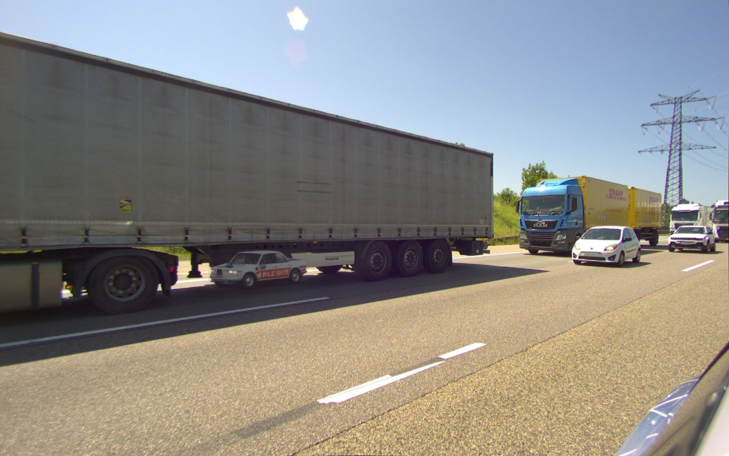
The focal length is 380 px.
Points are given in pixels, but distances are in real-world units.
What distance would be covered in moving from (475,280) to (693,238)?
19337mm

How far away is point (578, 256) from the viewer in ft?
47.5

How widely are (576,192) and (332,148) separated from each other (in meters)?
14.7

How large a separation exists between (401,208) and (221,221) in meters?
4.96

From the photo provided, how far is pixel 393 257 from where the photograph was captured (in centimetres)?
1055

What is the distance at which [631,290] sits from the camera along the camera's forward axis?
842cm

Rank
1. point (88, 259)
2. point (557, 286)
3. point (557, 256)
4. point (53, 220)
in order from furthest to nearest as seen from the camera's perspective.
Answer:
point (557, 256), point (557, 286), point (88, 259), point (53, 220)

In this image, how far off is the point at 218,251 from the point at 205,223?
2.52 feet

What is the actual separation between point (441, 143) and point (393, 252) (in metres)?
3.62

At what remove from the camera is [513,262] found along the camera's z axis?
577 inches

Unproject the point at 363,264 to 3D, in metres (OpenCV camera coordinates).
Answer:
(0.10, 1.01, 9.66)

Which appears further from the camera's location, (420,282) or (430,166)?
(430,166)

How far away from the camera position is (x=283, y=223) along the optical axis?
7965 mm

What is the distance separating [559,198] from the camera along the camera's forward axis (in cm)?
2016

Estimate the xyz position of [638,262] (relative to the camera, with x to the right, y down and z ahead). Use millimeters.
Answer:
(10926, 1479, 14801)

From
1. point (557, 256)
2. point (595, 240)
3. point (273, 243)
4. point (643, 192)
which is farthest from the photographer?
point (643, 192)

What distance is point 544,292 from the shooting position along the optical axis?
26.8 ft

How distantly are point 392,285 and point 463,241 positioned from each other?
496cm

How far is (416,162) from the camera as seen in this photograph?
424 inches

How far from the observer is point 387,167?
999 centimetres

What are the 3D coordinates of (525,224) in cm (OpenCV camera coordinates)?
(854, 2, 1936)

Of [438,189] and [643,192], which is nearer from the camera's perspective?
[438,189]

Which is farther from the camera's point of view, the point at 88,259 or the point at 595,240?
the point at 595,240
